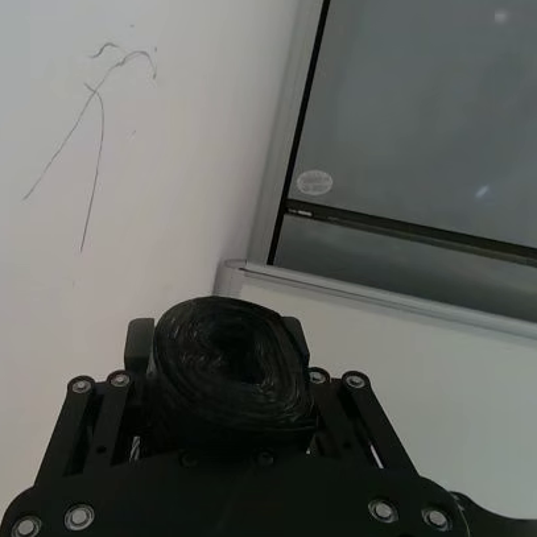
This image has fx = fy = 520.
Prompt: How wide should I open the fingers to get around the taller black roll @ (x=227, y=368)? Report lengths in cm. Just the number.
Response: 4.4

